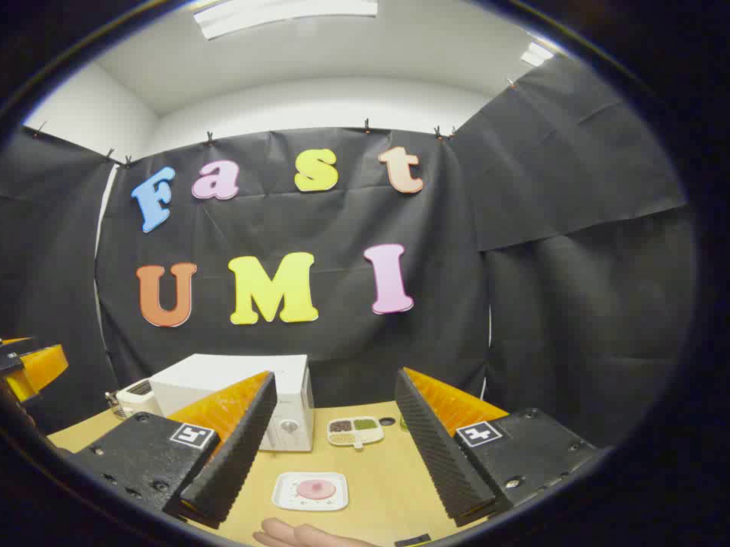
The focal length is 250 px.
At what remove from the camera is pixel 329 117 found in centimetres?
128.2

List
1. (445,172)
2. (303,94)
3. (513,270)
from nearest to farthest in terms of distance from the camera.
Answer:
1. (513,270)
2. (445,172)
3. (303,94)

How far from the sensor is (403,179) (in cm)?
105.5

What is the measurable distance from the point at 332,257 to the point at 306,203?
29.2cm

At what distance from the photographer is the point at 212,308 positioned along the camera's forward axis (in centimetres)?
82.2

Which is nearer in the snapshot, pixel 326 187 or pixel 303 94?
pixel 326 187

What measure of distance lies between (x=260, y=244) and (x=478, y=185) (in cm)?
101.8

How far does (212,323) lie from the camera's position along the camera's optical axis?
0.81 meters

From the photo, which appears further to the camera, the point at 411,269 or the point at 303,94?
the point at 303,94

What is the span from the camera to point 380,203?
1.01 m

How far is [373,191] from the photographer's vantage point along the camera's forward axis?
1.01 m

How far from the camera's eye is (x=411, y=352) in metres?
0.94

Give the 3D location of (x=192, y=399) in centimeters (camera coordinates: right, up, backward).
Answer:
(-39.9, -35.1, -40.5)

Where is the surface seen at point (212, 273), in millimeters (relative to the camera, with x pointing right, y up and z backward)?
(-604, 1, -842)

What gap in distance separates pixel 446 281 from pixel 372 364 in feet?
1.61

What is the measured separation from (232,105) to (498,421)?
218.8 cm

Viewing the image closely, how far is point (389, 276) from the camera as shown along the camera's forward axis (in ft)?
3.18

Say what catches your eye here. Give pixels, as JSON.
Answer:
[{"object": "wooden table", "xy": [385, 486]}]
